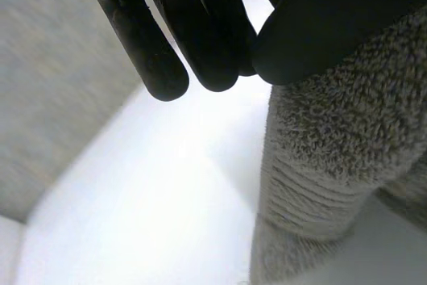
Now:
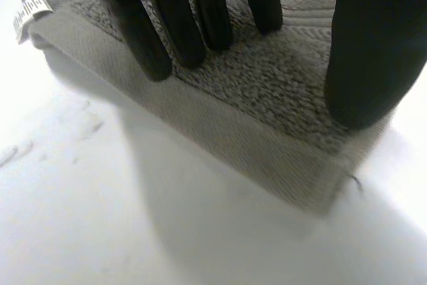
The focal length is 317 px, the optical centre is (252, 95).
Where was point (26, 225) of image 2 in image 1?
out of view
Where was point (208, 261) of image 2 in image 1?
out of view
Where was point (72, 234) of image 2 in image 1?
out of view
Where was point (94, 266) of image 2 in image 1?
out of view
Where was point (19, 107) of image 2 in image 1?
out of view
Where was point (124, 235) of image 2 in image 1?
out of view
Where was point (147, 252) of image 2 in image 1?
out of view
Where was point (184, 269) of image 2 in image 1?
out of view
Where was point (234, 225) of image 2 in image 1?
out of view
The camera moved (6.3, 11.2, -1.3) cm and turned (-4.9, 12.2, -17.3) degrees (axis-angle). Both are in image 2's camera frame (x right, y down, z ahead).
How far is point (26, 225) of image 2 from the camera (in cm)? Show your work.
Same point in image 1: out of view, so can't triangulate
Estimated depth ≈ 13.1 cm
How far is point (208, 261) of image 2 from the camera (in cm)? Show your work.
Same point in image 1: out of view, so can't triangulate
Estimated depth ≈ 10.9 cm
